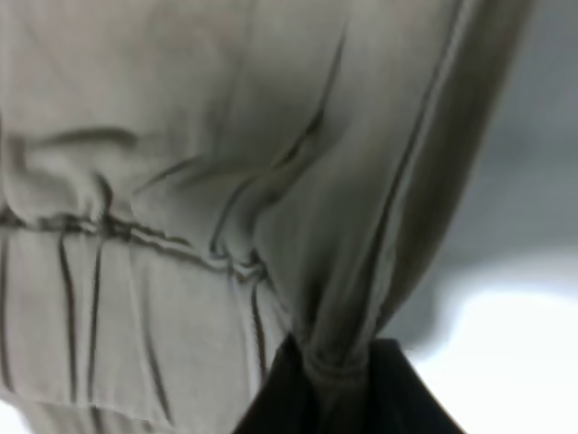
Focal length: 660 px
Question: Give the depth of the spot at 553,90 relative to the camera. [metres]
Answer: The spot at 553,90 sits about 0.148 metres away.

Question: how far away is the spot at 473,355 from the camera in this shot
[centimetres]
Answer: I'd estimate 17.7 centimetres.

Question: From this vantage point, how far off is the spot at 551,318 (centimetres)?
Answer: 16.6 centimetres from the camera.

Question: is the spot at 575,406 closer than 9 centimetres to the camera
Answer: no

